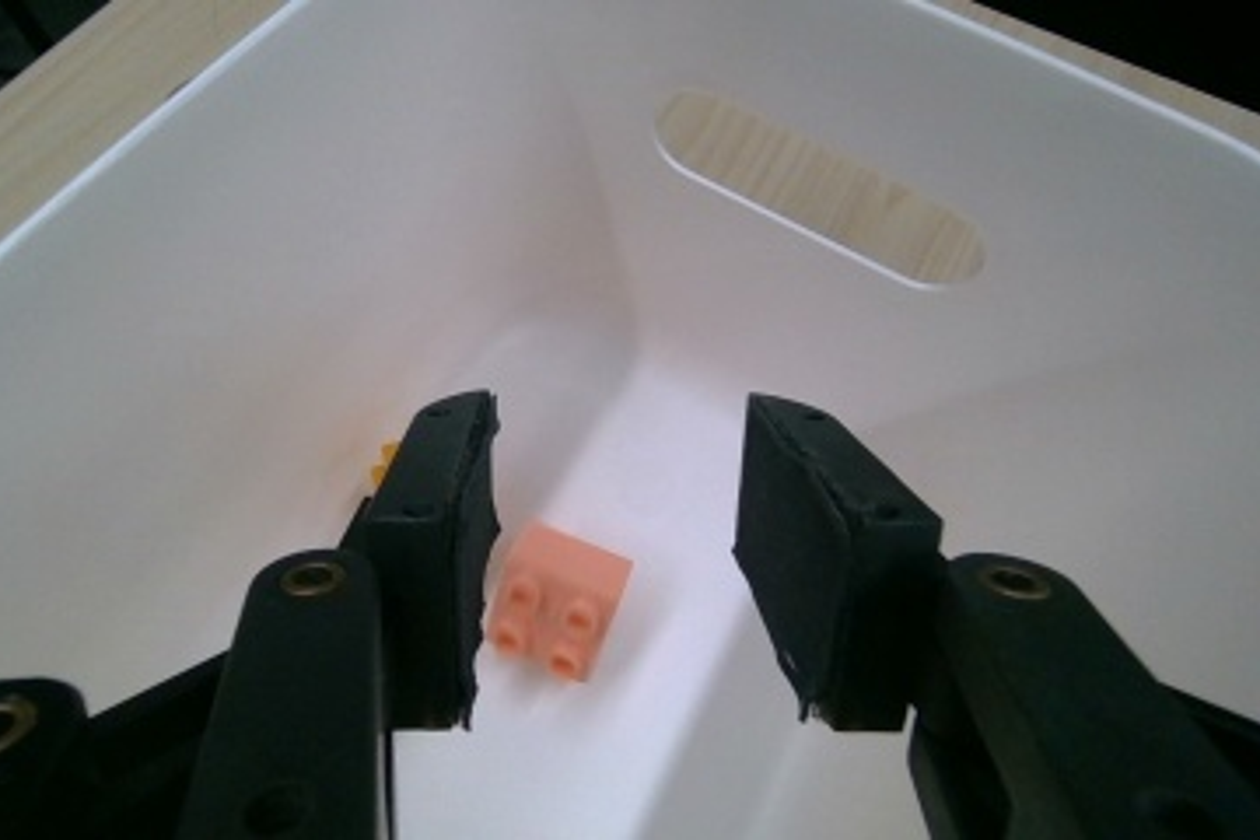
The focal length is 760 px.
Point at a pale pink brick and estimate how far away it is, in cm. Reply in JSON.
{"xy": [565, 600], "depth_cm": 21.4}
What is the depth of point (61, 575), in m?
0.140
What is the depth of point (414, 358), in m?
0.237
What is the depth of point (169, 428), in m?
0.156
